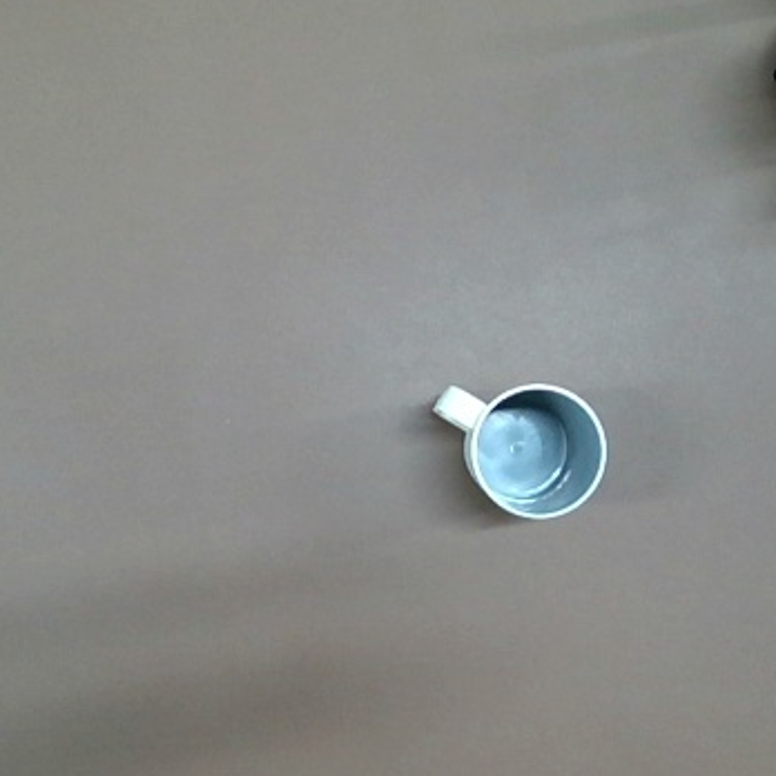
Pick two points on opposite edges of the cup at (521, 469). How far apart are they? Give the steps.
True size ≈ 8.9 cm
Edges: (519, 387), (523, 516)
Size in pixels = sqrt((523 - 519)^2 + (516 - 387)^2) = 129 px
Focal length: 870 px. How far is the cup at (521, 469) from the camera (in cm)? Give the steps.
Distance = focal length * true size / size in pixels = 870 * 8.9 / 129 = 60.0 cm
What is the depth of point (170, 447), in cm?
62.1
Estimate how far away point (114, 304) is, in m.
0.610
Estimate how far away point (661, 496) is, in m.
0.623
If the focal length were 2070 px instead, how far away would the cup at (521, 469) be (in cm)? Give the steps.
Distance = focal length * true size / size in pixels = 2070 * 8.9 / 129 = 142.8 cm
